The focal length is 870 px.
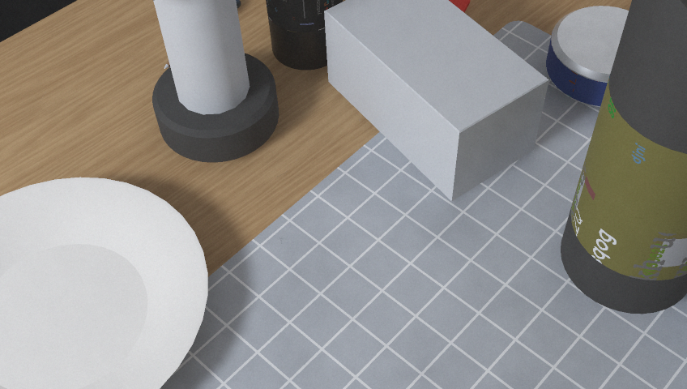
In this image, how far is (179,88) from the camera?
620 mm

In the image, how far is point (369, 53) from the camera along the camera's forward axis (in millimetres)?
607

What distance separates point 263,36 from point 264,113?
0.123 metres

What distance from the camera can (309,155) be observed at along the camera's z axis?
647mm

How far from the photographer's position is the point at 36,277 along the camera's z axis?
581 mm

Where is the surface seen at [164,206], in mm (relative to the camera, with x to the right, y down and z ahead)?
(-121, 8, 589)

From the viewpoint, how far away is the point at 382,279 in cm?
57.6

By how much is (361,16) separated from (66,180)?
0.784 feet

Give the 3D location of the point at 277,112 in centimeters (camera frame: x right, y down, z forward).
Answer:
(-5.0, -6.2, 65.9)

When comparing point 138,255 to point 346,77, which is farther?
point 346,77

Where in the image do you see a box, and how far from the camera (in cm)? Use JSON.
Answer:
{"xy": [435, 87], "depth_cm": 58.2}

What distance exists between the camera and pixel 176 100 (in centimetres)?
63.7

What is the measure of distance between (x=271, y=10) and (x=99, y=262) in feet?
0.764

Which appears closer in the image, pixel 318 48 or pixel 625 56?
pixel 625 56

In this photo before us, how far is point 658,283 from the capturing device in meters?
0.526

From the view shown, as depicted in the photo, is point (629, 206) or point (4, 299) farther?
point (4, 299)

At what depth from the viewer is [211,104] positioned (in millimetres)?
620

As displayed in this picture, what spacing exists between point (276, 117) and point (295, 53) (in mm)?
64
